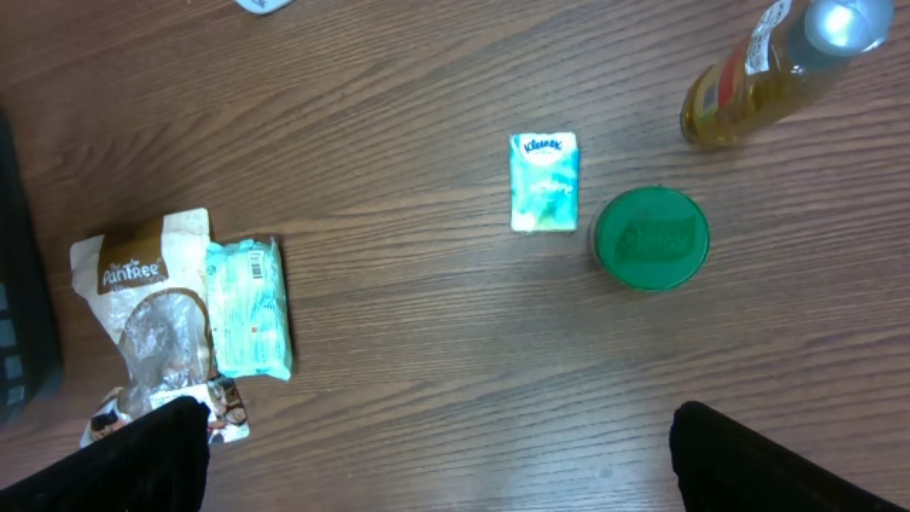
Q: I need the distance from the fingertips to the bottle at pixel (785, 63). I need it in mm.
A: 233 mm
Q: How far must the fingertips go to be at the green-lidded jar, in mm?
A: 229 mm
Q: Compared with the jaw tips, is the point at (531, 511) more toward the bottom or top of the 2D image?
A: bottom
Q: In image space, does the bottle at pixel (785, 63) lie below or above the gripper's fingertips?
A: above
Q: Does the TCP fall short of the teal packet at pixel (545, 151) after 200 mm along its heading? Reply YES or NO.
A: YES
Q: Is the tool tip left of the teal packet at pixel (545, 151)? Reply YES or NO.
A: YES
